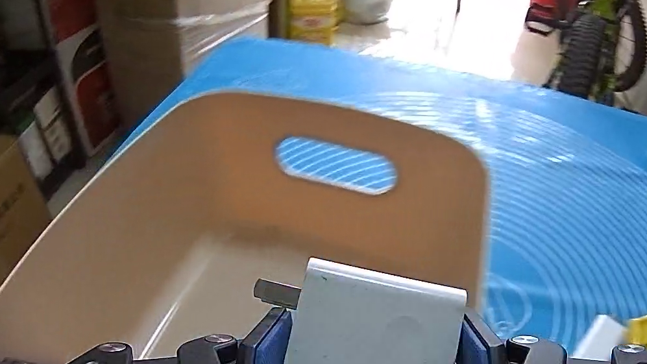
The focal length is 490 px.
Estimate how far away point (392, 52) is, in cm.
160.2
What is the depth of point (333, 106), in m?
0.293
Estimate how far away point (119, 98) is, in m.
1.054
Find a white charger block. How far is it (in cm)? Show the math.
Location: (374, 342)
Edges: (292, 327), (453, 361)
Size in the image = sqrt((453 - 292)**2 + (361 - 327)**2) = 165 px
Actual size ~ 4.1 cm
Distance = focal length * actual size / size in the image = 490 * 4.1 / 165 = 12.2 cm
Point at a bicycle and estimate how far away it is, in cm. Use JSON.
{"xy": [590, 26], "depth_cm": 68.0}
